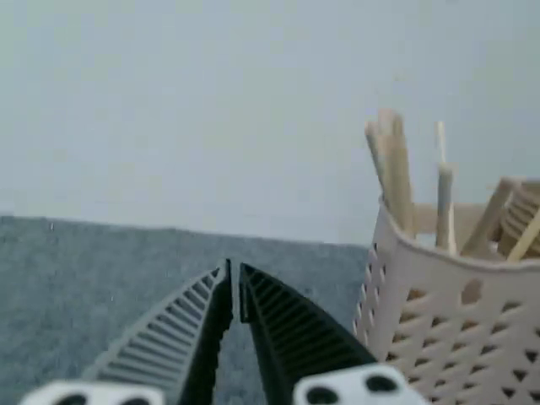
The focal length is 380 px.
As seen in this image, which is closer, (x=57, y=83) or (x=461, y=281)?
(x=461, y=281)

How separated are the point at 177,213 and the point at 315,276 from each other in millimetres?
201

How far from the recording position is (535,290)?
0.637ft

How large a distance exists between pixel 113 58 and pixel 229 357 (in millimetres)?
342

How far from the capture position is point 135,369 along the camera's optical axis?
0.079 metres

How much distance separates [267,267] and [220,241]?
70 millimetres

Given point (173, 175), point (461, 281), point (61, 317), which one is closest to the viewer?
point (461, 281)

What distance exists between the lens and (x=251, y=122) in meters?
0.448

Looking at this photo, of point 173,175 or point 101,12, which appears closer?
point 101,12

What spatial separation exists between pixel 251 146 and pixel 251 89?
0.066m

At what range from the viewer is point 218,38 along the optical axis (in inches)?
16.31

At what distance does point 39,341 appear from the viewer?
0.294m

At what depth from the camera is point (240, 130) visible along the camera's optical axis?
1.483ft

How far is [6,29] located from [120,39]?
5.04 inches

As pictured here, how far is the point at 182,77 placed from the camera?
0.432m

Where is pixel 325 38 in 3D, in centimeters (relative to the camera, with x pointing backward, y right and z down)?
(-40.8, 6.0, -17.7)

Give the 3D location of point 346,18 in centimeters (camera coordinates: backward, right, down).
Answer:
(-40.0, 8.1, -19.4)

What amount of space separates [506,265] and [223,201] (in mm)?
349

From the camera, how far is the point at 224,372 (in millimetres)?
287

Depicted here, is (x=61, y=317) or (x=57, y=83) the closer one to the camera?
(x=61, y=317)

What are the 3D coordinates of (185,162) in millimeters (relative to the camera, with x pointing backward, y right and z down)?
(-470, -104, -51)

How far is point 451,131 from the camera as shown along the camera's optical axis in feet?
1.439

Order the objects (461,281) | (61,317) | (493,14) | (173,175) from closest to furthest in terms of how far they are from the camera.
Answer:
(461,281) → (61,317) → (493,14) → (173,175)
